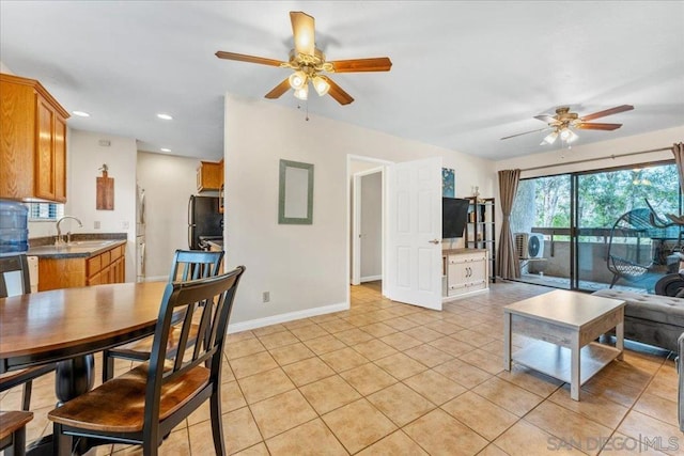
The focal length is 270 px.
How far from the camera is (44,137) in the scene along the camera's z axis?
8.22 feet

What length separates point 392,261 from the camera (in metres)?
4.28

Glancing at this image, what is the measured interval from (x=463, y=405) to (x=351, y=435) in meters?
0.79

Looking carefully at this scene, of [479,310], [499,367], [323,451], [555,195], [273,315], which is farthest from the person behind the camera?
[555,195]

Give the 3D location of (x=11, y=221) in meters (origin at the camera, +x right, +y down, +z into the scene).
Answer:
(-3.23, -0.06, 2.67)

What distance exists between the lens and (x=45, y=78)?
2.59 metres

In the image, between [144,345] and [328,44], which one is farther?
[328,44]

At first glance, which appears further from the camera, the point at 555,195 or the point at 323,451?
the point at 555,195

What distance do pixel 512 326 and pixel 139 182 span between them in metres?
6.33

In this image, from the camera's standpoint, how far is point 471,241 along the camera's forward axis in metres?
5.44

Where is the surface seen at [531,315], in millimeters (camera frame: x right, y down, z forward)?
(1438, 664, 2070)

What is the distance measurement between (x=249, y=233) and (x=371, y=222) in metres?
3.30

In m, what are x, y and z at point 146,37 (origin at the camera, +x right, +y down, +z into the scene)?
(-1.45, -1.42, 2.04)

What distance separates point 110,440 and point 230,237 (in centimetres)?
210

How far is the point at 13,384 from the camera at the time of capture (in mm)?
1241

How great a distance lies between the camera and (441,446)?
1475 millimetres

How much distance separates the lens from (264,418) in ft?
5.57

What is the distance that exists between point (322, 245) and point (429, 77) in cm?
222

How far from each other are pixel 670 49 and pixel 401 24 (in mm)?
2178

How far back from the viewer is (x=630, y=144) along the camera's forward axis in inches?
169

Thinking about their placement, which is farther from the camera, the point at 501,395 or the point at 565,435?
the point at 501,395

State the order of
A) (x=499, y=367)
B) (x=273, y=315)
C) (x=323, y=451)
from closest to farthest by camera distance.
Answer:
1. (x=323, y=451)
2. (x=499, y=367)
3. (x=273, y=315)

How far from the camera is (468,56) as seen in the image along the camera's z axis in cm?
228
